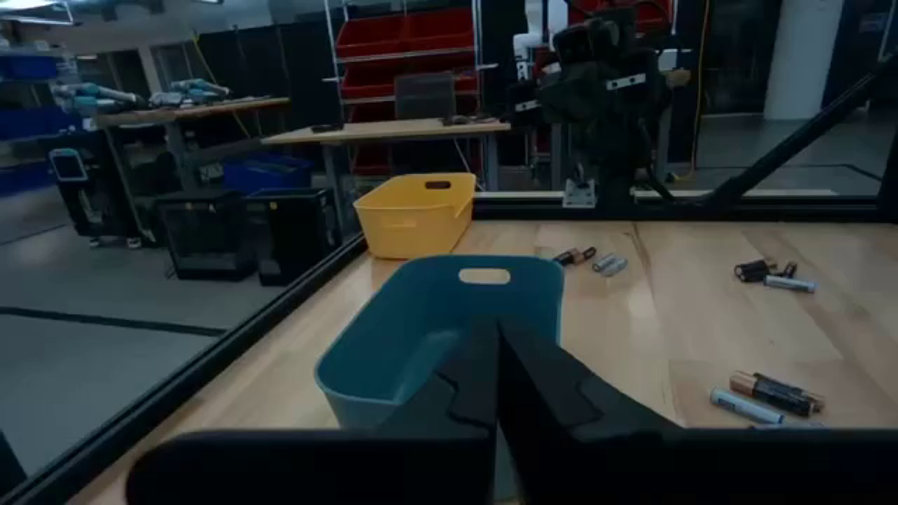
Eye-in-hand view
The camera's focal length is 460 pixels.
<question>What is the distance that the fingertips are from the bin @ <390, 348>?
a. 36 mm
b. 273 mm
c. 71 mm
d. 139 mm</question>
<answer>b</answer>
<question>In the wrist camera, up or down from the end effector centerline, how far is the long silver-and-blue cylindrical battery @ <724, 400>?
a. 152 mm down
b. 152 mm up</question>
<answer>a</answer>
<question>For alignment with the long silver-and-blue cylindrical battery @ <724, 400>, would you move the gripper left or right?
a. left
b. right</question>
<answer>b</answer>
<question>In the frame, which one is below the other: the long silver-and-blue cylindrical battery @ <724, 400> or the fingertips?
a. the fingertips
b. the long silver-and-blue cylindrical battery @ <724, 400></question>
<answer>b</answer>
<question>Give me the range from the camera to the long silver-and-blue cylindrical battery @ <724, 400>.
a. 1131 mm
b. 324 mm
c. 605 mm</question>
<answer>b</answer>
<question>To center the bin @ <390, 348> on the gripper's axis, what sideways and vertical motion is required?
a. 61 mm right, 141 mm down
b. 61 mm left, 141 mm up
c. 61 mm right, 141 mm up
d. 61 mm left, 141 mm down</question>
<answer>d</answer>
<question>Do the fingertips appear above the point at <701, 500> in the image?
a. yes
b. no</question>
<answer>a</answer>
